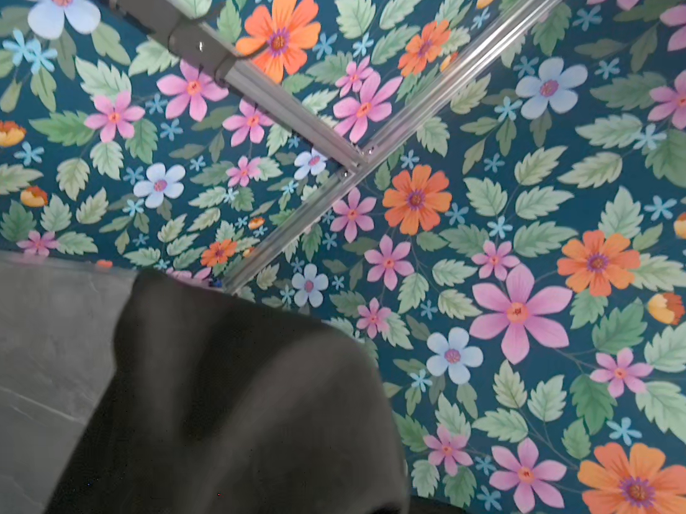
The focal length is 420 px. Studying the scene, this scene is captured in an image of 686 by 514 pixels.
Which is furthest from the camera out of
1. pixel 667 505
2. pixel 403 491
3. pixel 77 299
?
pixel 667 505

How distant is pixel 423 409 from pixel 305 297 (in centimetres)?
31.4

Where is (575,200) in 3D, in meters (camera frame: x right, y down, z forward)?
(0.321, -0.073, 0.726)

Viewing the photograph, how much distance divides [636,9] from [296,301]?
0.673 metres

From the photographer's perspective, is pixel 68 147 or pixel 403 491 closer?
pixel 403 491

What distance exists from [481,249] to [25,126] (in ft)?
2.296

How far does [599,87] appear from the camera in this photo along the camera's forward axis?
0.735m

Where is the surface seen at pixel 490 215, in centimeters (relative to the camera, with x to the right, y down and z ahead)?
(22.6, -6.0, 77.5)

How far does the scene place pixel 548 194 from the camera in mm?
743

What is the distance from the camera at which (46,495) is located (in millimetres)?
385

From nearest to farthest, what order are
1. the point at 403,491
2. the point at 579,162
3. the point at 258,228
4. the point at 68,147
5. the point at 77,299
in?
1. the point at 403,491
2. the point at 68,147
3. the point at 77,299
4. the point at 579,162
5. the point at 258,228

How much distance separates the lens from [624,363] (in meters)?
0.676

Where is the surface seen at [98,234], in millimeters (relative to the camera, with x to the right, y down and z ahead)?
(-408, -38, 621)

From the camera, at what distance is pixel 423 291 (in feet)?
2.656

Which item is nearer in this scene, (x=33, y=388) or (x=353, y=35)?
(x=33, y=388)

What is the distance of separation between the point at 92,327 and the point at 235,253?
1.253ft

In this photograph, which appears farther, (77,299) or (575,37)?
(575,37)

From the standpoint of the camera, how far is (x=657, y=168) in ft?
2.281

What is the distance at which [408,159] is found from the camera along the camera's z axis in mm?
852

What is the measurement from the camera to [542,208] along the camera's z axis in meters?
0.743

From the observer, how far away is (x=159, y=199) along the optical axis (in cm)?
65.1

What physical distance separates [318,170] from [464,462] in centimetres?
54.4

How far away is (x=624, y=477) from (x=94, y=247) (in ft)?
2.764
